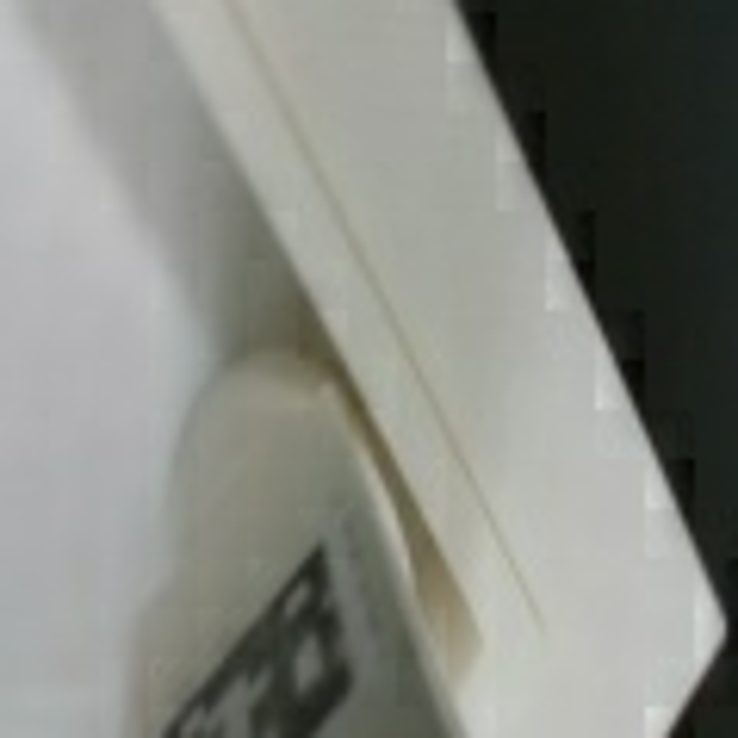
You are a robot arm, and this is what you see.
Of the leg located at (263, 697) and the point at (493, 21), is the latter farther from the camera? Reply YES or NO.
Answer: YES
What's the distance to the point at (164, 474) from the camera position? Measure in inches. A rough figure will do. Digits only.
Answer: 6
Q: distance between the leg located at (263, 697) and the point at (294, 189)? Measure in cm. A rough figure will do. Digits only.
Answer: 4
